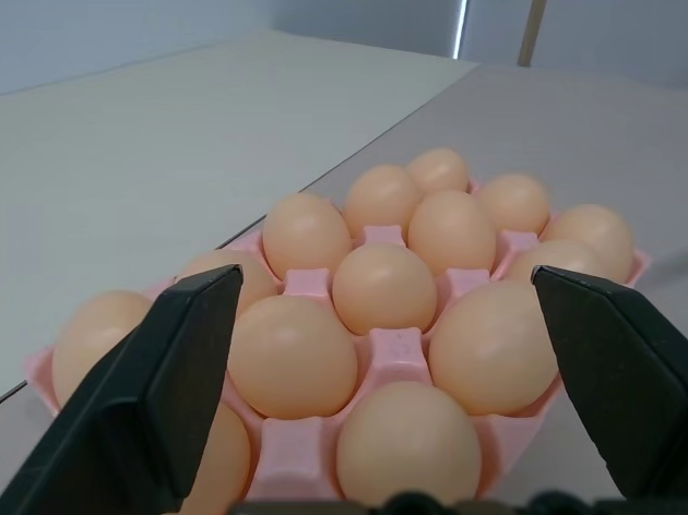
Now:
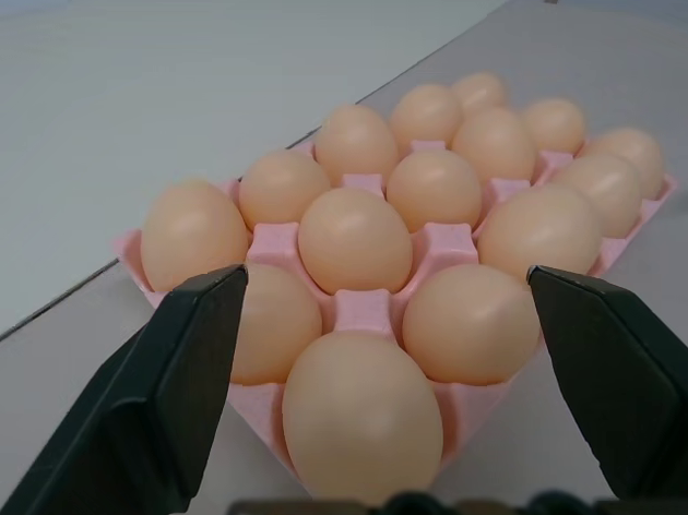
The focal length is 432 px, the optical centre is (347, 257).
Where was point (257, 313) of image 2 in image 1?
hidden
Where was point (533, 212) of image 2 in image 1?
[487, 315]
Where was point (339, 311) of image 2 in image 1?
[265, 445]
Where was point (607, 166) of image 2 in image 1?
[569, 254]
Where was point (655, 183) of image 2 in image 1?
[625, 265]
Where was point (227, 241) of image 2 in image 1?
hidden
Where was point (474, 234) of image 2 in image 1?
[426, 336]
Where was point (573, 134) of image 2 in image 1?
[537, 212]
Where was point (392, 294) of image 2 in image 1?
[333, 414]
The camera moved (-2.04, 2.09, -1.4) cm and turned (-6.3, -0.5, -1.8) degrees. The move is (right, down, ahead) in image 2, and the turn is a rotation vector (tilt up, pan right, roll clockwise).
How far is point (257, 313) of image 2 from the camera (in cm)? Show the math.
Match in image 1: hidden, so can't triangulate
Depth: about 12.3 cm
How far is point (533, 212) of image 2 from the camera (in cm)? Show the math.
Match in image 1: (487, 315)
Lens distortion: small
Corrected for the turn = (487, 315) rotated by (6.3, 0.5, 1.8) degrees = (489, 272)
Shift in y = 272 - 212 = 60 px
Pixels from centre = 272 - 257 = 15 px
Depth = (focal length * move down - pixels from centre * move ahead) / shift = (432 * 2.09 - 15 * (-1.4)) / 60 = (902.88 - (-21)) / 60 = 923.88 / 60 = 15.4 cm
